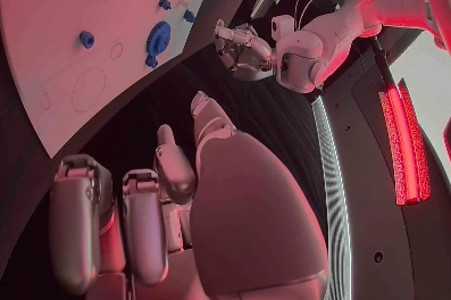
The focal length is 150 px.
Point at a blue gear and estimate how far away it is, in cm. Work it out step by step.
Location: (159, 38)
Edge pixels: (146, 63), (167, 23)
Span in the image = sqrt((167 - 146)^2 + (63 - 23)^2) = 45 px
True span ≈ 7.7 cm
Distance from the camera = focal length * true span / span in the image = 150 * 7.7 / 45 = 25.7 cm
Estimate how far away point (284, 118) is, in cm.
149.6
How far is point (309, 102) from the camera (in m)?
2.319
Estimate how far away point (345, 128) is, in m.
1.450
